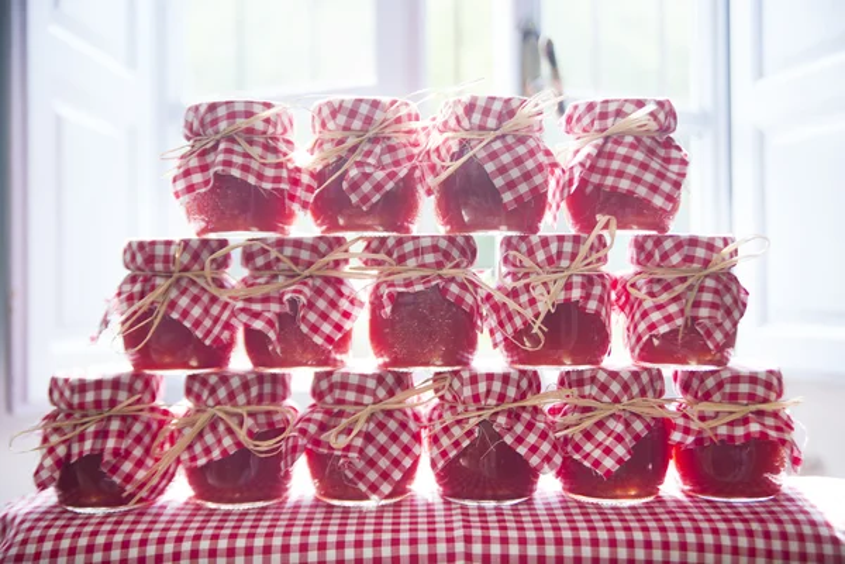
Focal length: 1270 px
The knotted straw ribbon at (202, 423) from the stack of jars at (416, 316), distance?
They're about 15.6 cm apart.
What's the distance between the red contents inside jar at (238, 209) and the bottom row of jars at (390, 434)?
Just about 18.2 cm.
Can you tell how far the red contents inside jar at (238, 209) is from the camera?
Its depth is about 85.4 cm.
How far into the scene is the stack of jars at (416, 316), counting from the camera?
Estimated at 84.3 cm.
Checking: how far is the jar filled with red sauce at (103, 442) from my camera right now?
Somewhere near 82.7 cm.
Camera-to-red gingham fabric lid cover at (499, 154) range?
Approximately 84.4 cm.
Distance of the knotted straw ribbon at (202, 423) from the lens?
About 83.0 cm from the camera.
